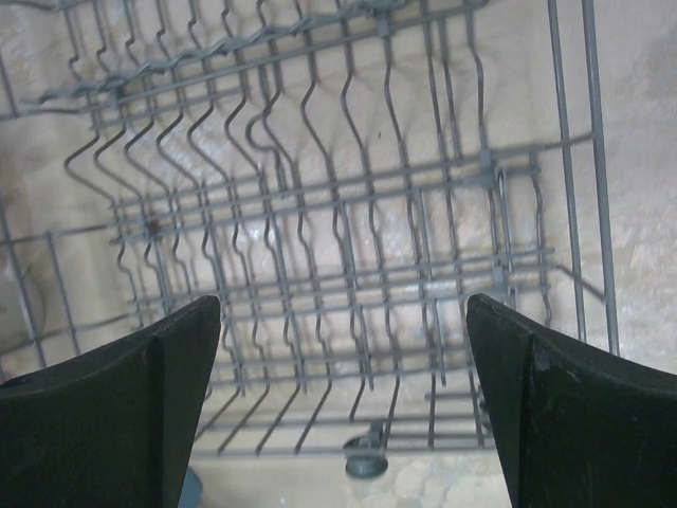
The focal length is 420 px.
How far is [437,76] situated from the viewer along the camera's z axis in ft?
0.96

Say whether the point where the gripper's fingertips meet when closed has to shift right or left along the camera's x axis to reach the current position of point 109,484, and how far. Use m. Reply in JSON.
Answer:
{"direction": "left", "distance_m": 0.046}

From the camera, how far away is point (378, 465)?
0.873 ft

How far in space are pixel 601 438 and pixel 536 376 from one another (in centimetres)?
2.4

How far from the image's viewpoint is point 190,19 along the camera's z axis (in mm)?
327

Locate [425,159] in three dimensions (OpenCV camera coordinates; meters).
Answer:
(0.059, -0.074, 0.307)

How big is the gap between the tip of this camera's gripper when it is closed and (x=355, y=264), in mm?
185

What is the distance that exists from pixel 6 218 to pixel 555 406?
50.7 centimetres

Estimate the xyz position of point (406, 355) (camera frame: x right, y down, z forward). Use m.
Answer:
(0.050, 0.078, 0.339)

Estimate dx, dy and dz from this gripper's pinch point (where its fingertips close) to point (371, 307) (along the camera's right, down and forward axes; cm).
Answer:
(2.3, 2.3, 18.8)

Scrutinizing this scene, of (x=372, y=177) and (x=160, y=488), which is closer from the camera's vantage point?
(x=160, y=488)

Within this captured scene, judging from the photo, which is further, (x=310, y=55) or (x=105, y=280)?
(x=105, y=280)

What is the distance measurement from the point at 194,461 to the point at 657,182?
466 mm

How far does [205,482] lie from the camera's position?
417 millimetres

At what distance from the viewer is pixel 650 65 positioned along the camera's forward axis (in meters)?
0.27

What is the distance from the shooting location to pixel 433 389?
1.061 ft

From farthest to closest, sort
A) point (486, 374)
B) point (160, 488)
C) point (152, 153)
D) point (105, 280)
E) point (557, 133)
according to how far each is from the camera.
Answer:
point (105, 280), point (152, 153), point (557, 133), point (486, 374), point (160, 488)

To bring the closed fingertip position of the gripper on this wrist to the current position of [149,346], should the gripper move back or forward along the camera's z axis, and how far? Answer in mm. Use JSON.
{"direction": "back", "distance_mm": 51}

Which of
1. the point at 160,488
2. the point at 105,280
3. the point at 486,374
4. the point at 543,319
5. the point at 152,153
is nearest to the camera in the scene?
the point at 160,488

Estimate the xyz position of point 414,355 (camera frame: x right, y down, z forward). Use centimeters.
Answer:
(5.6, 7.8, 33.8)

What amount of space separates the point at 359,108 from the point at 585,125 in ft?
0.52

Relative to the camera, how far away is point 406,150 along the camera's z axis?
0.31m

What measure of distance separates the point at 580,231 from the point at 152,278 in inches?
14.04

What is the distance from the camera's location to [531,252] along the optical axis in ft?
0.97

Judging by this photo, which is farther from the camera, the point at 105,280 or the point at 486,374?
the point at 105,280

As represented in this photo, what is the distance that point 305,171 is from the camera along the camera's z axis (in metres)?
0.33
